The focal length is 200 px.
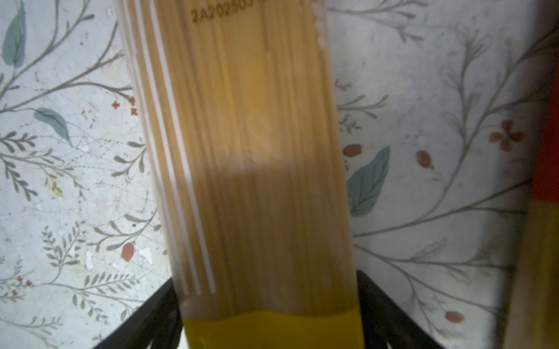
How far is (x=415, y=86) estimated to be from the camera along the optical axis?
8.5 centimetres

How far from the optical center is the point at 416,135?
0.086m

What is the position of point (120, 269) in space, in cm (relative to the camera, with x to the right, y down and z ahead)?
(-8.4, 5.3, 11.0)

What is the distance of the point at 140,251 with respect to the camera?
0.108 meters

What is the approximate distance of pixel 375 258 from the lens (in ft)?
0.306

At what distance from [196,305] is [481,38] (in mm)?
151

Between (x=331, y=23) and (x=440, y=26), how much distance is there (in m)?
0.044

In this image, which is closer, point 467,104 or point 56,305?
point 467,104

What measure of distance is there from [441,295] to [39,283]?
221 mm

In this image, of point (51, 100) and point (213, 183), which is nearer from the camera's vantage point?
point (213, 183)

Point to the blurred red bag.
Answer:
[552,136]

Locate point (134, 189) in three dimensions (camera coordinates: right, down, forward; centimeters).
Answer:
(-7.2, 1.0, 10.5)

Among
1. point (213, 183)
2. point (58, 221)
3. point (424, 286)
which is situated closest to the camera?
point (213, 183)

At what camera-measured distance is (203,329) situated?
0.074m

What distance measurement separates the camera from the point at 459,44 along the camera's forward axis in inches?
3.20

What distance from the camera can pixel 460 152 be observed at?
85mm

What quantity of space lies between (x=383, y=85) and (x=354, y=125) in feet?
0.065

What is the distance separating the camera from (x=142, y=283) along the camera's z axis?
0.360ft
